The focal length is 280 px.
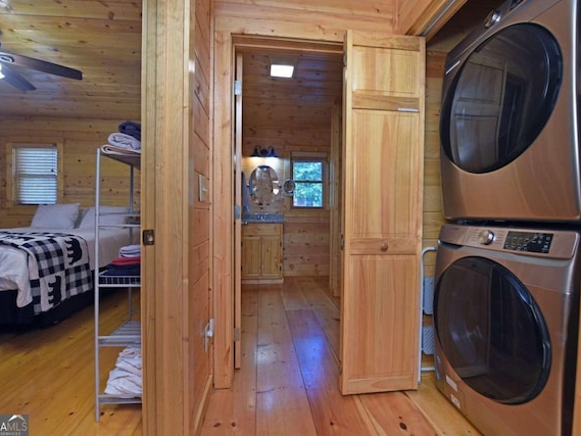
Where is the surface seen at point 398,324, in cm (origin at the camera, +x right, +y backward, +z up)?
(61, -160, -60)

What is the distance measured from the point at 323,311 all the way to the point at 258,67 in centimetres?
258

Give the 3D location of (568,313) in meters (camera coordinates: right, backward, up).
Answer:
(0.88, -0.90, -0.30)

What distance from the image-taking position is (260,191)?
14.4 feet

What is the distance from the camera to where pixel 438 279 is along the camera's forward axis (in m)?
1.51

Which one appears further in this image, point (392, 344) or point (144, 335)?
point (392, 344)

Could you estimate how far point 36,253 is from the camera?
2184mm

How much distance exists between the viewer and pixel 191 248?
1.16 meters

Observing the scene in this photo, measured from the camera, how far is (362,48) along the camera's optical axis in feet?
5.05

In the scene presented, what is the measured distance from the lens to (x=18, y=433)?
1.29 meters

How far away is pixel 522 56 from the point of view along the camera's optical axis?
3.48ft

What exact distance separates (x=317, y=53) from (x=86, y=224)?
3847 mm

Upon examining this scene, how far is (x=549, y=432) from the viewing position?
938 millimetres

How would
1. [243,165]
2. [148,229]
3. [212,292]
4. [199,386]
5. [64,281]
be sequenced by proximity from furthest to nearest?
[243,165] > [64,281] > [212,292] > [199,386] > [148,229]

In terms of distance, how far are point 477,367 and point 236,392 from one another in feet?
4.05

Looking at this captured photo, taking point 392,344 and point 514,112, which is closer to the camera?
point 514,112

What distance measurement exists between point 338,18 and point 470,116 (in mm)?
954

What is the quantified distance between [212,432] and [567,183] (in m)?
1.71

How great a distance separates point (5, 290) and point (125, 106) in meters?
2.80

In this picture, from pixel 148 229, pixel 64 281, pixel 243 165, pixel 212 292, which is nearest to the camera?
pixel 148 229

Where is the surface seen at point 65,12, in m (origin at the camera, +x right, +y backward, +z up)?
(-1.86, -2.33, 1.70)

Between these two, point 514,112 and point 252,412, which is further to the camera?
point 252,412

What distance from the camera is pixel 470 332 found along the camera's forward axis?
4.21 ft
